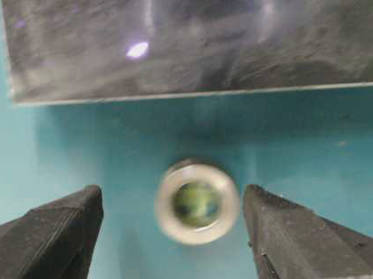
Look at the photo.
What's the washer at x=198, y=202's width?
Maybe 2.5 centimetres.
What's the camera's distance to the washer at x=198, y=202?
Somewhere near 18.0 centimetres.
